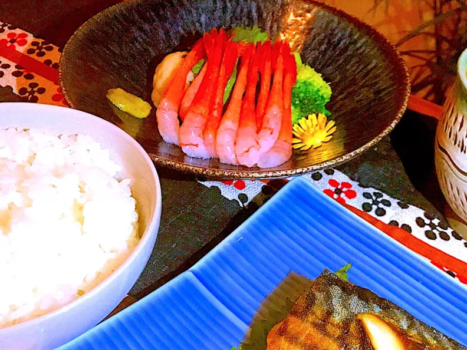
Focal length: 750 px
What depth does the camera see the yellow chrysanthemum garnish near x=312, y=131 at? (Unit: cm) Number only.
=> 45.5
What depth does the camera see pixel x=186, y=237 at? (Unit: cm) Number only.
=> 41.2
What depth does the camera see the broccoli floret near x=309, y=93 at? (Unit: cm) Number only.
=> 47.0
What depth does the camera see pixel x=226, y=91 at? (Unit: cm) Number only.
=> 46.4
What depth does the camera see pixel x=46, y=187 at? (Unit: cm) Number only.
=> 35.2
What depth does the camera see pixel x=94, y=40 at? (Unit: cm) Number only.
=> 46.8
